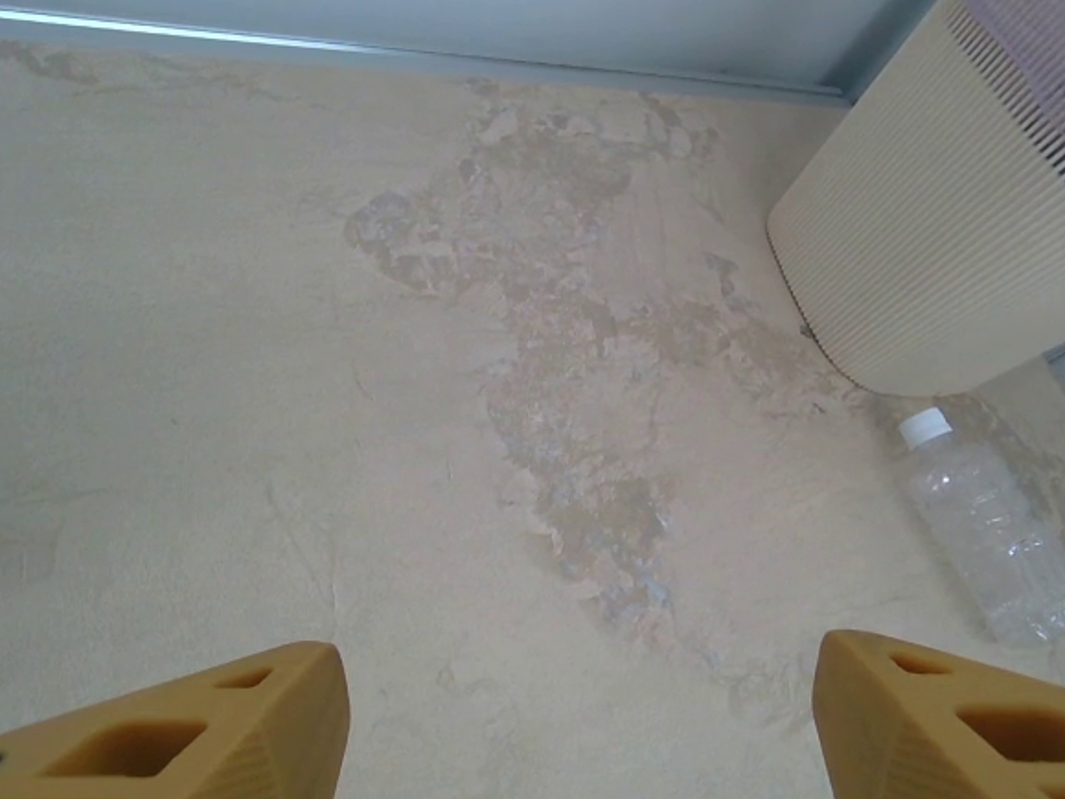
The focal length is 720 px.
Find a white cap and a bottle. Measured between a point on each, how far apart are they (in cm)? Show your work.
White cap: at (926, 426), depth ≈ 49.4 cm
Bottle: at (1007, 555), depth ≈ 46.5 cm
Offset across the image ≈ 9.2 cm
Depth offset = 49.4 - 46.5 = 2.9 cm
Distance = sqrt(offset across the image^2 + depth offset^2) = sqrt(9.2^2 + 2.9^2) = 9.6 cm
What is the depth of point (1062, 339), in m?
0.510
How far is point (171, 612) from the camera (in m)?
0.285
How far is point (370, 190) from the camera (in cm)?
44.2
